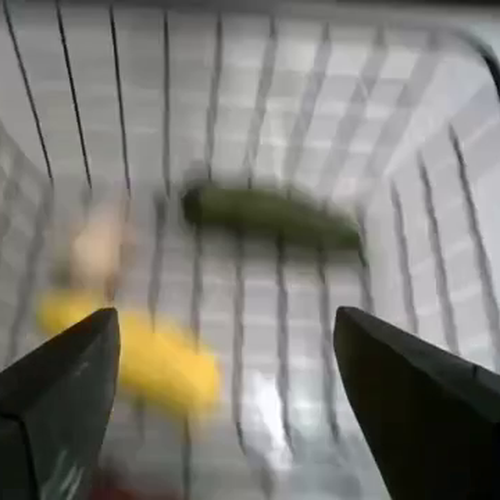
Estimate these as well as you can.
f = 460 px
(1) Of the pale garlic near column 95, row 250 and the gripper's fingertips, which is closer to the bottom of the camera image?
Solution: the gripper's fingertips
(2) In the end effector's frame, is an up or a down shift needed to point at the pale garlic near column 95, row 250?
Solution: down
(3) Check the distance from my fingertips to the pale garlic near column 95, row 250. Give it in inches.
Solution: 8.9 inches
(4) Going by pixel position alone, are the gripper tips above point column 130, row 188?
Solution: no
